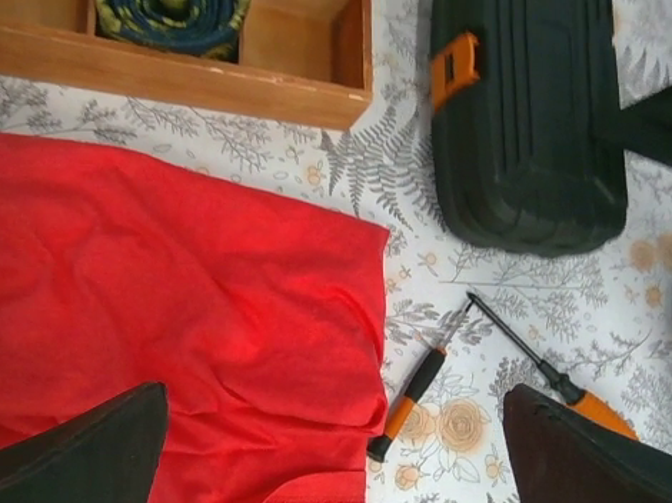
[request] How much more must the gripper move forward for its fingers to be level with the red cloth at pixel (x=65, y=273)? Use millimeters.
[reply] 132 mm
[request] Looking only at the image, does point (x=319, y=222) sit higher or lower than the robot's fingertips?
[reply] Higher
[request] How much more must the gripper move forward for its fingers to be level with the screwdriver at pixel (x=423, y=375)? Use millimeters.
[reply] 145 mm
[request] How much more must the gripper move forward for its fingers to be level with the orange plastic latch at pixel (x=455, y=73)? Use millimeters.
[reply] 315 mm
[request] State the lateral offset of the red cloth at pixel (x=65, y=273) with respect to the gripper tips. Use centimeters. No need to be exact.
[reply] 15 cm left
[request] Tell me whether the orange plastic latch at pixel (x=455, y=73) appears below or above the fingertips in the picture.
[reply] Above
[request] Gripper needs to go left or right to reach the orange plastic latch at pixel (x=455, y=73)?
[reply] Right
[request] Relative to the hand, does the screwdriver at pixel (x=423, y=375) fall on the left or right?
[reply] Right
